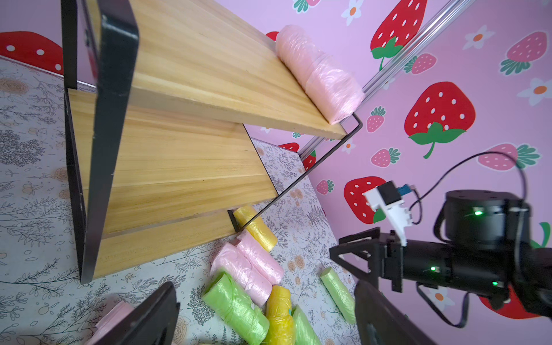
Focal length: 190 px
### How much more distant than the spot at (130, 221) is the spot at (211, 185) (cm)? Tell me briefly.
Estimated 9.3 centimetres.

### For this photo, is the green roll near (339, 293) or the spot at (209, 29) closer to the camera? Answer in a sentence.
It's the spot at (209, 29).

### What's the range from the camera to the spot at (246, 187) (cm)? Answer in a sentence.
The camera is 35.2 centimetres from the spot at (246, 187).

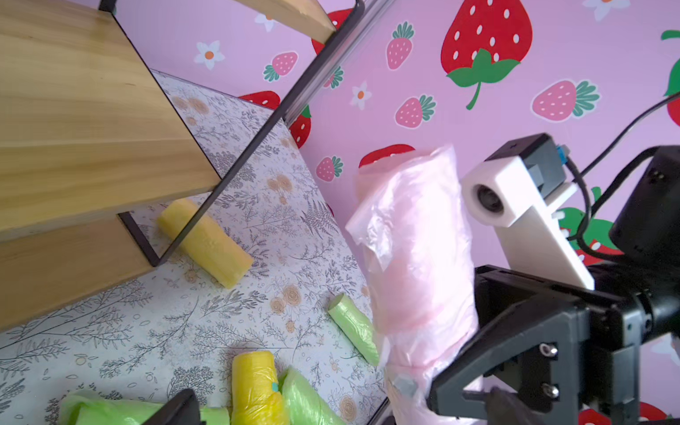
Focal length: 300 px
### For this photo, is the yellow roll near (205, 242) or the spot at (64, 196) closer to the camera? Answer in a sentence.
It's the spot at (64, 196).

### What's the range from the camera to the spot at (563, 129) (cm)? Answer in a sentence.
The camera is 53.3 centimetres from the spot at (563, 129).

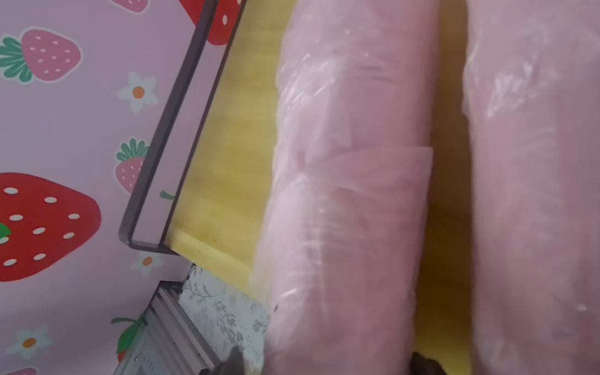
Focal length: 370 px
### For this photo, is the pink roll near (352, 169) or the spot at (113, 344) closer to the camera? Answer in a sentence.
It's the pink roll near (352, 169).

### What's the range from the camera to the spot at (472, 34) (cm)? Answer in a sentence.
The camera is 9.8 centimetres from the spot at (472, 34).

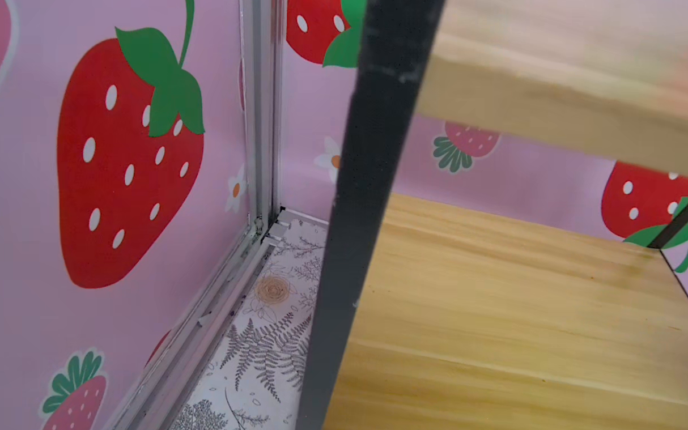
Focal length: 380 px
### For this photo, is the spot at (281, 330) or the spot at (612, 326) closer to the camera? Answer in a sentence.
It's the spot at (612, 326).

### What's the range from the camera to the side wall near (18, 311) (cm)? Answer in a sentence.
The camera is 25.0 centimetres from the side wall near (18, 311).

